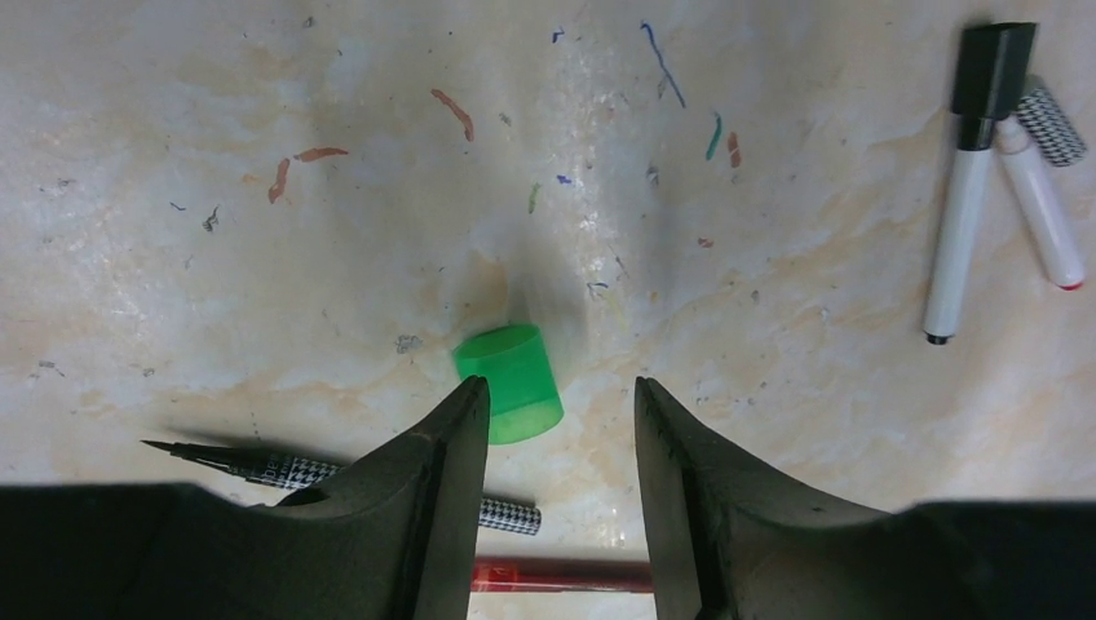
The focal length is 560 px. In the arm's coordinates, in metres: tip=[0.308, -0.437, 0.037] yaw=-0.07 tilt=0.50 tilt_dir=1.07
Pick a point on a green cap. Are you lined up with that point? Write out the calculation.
Green cap: at (504, 355)
Spot straight below the gripper: (547, 359)
Offset right in the image ≈ -0.012 m
Offset up in the image ≈ 0.003 m
Image right, in the arm's axes = (cos(yaw), sin(yaw)) = (cos(-0.07), sin(-0.07)) = (0.998, -0.070)
Image up, in the arm's axes = (-sin(yaw), cos(yaw)) = (0.070, 0.998)
Move = offset right × image right + offset up × image up = -0.012 × (0.998, -0.070) + 0.003 × (0.070, 0.998) = (-0.012, 0.004) m
Target = tip + move = (0.308, -0.437) + (-0.012, 0.004) = (0.296, -0.433) m
Length of the move = √((-0.012)² + 0.004²) = 0.013 m
Lined up (within 0.02 m)? 0.013 < 0.02, so yes
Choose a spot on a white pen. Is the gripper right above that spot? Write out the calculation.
White pen: at (1044, 213)
Spot straight below the gripper: (547, 359)
Offset right in the image ≈ 0.173 m
Offset up in the image ≈ 0.032 m
Image right, in the arm's axes = (cos(yaw), sin(yaw)) = (cos(-0.07), sin(-0.07)) = (0.998, -0.070)
Image up, in the arm's axes = (-sin(yaw), cos(yaw)) = (0.070, 0.998)
Move = offset right × image right + offset up × image up = 0.173 × (0.998, -0.070) + 0.032 × (0.070, 0.998) = (0.175, 0.020) m
Target = tip + move = (0.308, -0.437) + (0.175, 0.020) = (0.483, -0.417) m
Length of the move = √(0.175² + 0.020²) = 0.176 m
Lined up (within 0.02 m)? 0.176 ≥ 0.02, so no
